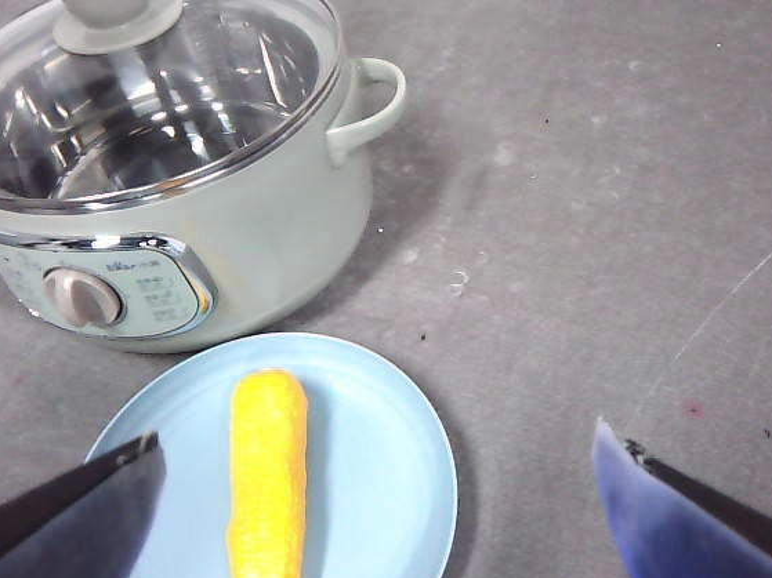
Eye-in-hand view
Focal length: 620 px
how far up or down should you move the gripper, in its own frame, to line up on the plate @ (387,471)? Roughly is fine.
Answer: Down 12 cm.
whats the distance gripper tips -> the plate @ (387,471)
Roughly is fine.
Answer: 21 cm.
